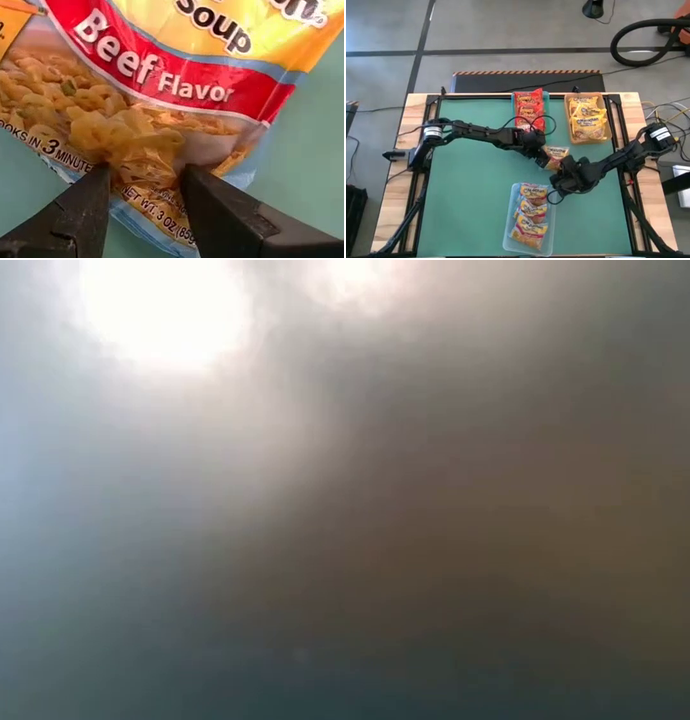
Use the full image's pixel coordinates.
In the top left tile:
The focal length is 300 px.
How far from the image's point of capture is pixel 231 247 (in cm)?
7.6

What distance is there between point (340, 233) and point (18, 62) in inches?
4.79

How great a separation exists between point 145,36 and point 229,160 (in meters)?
0.048

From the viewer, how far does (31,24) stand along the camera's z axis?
85mm

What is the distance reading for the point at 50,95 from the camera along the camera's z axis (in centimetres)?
8.7

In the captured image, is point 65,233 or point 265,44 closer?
point 65,233

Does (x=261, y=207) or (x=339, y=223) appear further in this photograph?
(x=339, y=223)

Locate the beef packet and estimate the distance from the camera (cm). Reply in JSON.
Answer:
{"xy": [145, 77], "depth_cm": 9.1}

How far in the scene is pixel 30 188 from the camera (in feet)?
0.310

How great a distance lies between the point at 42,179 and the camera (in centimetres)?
9.6

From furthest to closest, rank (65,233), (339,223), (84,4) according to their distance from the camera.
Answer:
(339,223), (84,4), (65,233)

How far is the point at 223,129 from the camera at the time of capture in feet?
0.318

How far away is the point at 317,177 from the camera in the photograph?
0.372ft

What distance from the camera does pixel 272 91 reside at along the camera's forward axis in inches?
3.94

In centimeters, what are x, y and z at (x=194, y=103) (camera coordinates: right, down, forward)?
(0.7, -0.8, 9.4)

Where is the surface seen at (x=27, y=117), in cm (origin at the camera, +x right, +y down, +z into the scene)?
(-4.6, -0.4, 8.8)
